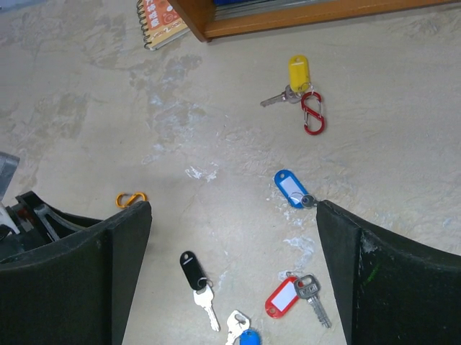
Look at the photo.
whats the distance gripper tips -> the blue-tagged key at (x=287, y=182)
Give it in inches.
~6.9 in
How much reach is still needed along the approach axis to get level with the yellow-tagged key at (x=300, y=79), in inches?
~8.5 in
Distance, please: fingertips to the red clip at (x=307, y=111). Give it in inches.
~8.2 in
What lateral correction lines the TCP up with the red-tagged key at (x=284, y=297), in inches?
right by 2.0 in
How much do the fingers need to go left or right to get in line with the yellow-tagged key at (x=300, y=79), in inches?
right by 3.1 in
